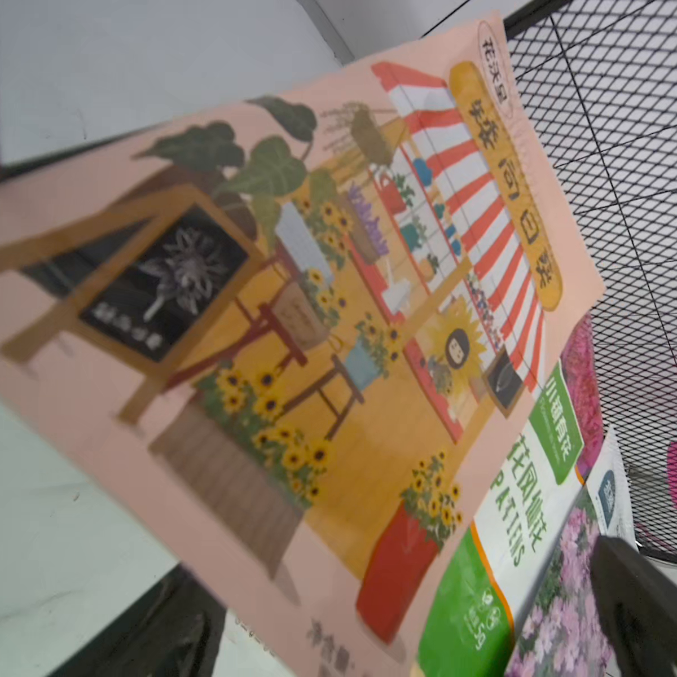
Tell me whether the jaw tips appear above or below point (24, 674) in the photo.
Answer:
Above
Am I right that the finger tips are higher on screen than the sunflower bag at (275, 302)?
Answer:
Nope
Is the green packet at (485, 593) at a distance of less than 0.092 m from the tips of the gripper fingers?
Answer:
Yep
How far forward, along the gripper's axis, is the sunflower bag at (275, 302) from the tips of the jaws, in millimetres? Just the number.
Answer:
10
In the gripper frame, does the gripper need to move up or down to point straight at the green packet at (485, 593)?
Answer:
down
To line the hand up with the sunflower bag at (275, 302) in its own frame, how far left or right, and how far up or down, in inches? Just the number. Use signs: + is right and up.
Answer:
-0.9, 2.3
